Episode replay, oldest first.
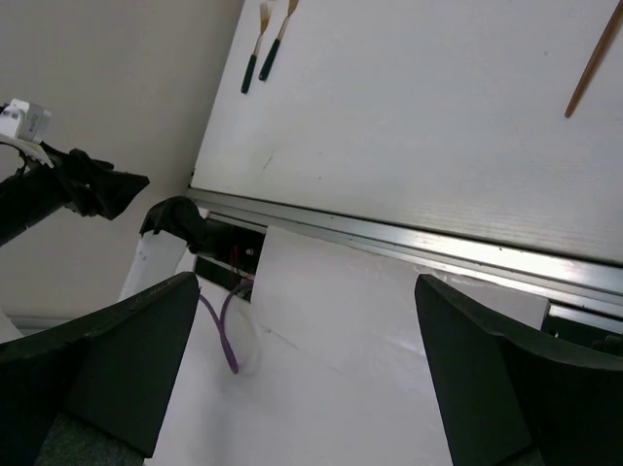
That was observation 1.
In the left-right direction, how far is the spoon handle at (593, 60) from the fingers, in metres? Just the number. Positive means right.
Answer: 0.253
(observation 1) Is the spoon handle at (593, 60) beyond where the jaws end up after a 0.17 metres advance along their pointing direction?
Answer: Yep.
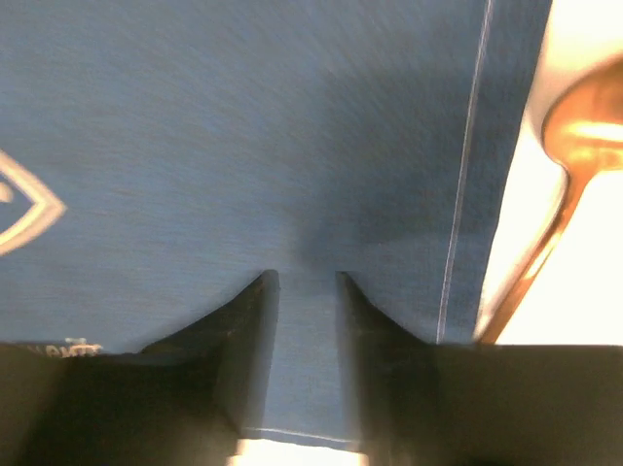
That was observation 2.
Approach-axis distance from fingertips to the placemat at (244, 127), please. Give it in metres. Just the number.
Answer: 0.042
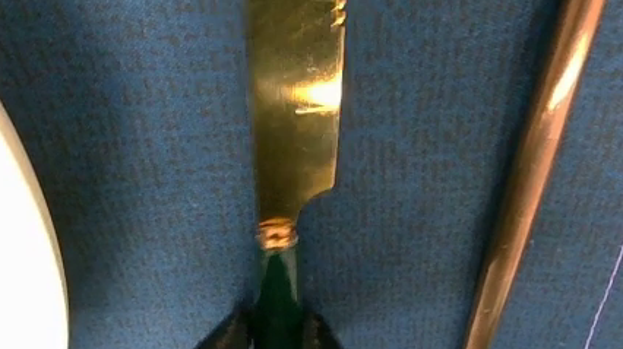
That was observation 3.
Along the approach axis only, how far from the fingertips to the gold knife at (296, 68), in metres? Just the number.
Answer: 0.008
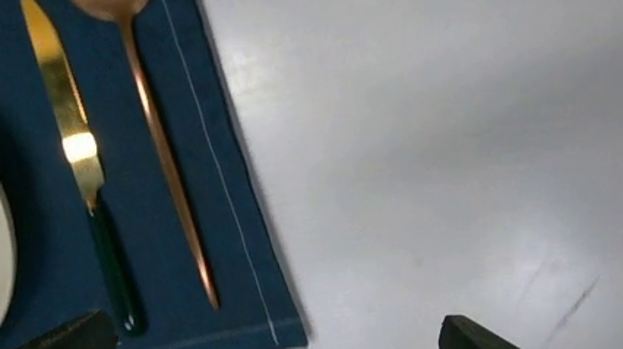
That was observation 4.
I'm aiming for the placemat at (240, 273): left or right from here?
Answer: left
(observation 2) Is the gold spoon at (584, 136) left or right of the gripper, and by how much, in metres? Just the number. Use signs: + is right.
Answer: 0.092
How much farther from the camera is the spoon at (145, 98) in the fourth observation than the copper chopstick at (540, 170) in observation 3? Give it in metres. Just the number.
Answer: 0.185
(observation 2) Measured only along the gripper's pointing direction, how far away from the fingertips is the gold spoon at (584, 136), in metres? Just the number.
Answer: 0.022
